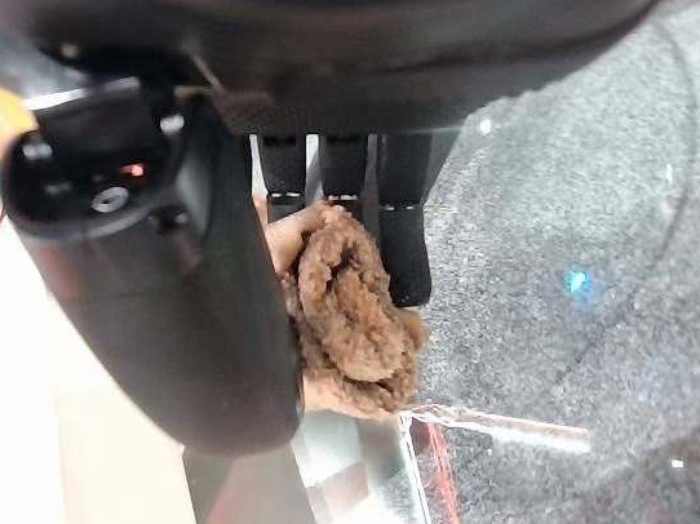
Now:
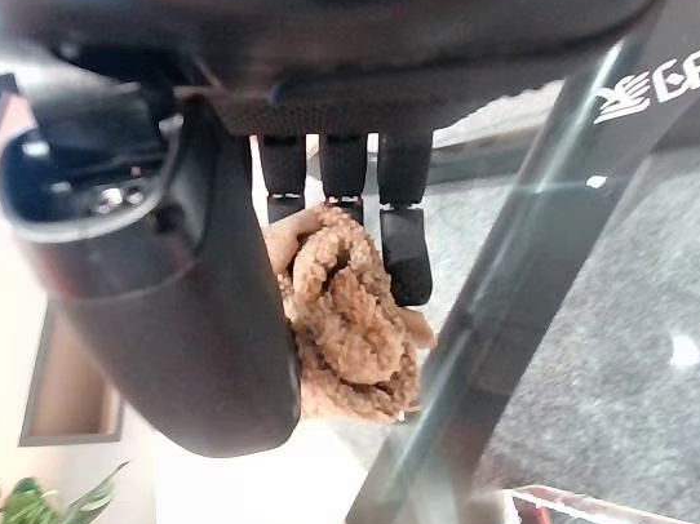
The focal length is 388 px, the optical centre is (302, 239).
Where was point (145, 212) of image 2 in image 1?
moved
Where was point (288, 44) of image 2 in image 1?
on the gripper
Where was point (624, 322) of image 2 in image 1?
[512, 212]
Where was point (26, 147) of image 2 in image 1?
on the gripper
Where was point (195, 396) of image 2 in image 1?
on the gripper
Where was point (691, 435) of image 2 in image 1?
[573, 319]
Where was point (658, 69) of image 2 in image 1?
out of view
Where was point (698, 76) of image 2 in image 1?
out of view
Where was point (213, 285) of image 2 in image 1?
on the gripper
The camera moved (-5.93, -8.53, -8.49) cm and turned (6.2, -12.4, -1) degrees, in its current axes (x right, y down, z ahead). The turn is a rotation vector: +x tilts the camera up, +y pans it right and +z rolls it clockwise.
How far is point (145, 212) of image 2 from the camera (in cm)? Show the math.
Same point in image 1: it moved, so can't triangulate
Estimated depth ≈ 5.5 cm
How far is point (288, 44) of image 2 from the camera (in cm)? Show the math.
Same point in image 1: it moves with the camera, so can't triangulate
Estimated depth ≈ 5.0 cm
